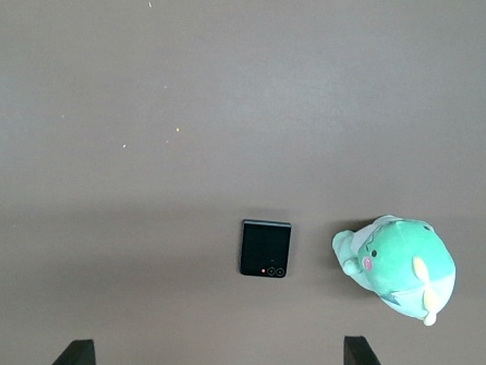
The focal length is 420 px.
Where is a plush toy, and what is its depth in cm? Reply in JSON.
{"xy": [396, 256], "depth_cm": 46.4}
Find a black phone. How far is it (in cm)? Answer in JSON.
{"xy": [265, 239], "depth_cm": 62.9}
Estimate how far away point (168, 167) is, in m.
0.621
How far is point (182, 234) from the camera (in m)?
0.634
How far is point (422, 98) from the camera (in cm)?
61.2
